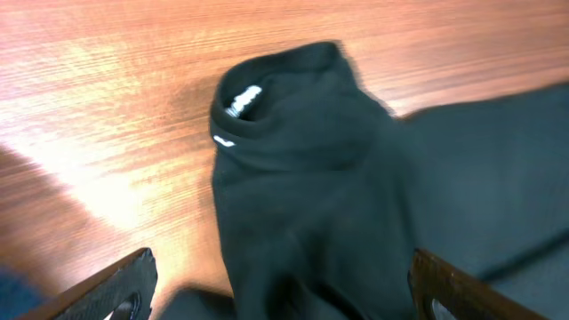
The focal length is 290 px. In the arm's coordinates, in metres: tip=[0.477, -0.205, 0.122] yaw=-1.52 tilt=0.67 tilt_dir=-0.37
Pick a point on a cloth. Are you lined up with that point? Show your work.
Cloth: at (350, 186)
Where the gripper would land if lowered straight down: (229, 229)
Error right in the image ≈ 0.105 m
Error up in the image ≈ 0.036 m
Image right, in the arm's axes = (cos(yaw), sin(yaw)) = (cos(-1.52), sin(-1.52)) = (0.051, -0.999)
Image up, in the arm's axes = (-sin(yaw), cos(yaw)) = (0.999, 0.051)
Move = error right × image right + error up × image up = 0.105 × (0.051, -0.999) + 0.036 × (0.999, 0.051) = (0.041, -0.103) m
Target = tip + move = (0.477, -0.205) + (0.041, -0.103) = (0.518, -0.308) m
Length of the move = √(0.041² + (-0.103)²) = 0.111 m
Lined up (within 0.02 m)? 0.111 ≥ 0.02, so no
